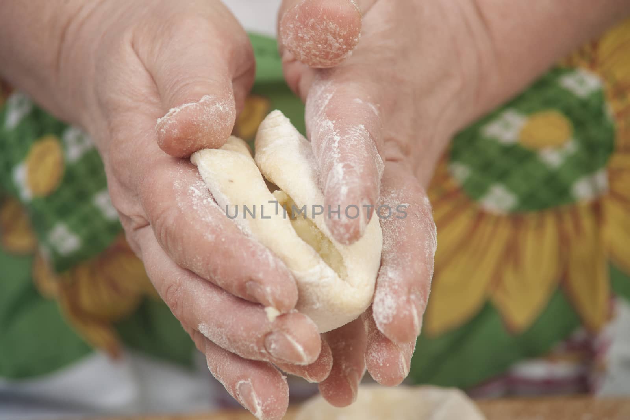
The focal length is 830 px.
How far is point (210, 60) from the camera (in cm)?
36.5
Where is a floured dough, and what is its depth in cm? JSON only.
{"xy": [295, 235], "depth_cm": 34.0}
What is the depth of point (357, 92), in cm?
36.6
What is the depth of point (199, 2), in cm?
39.8
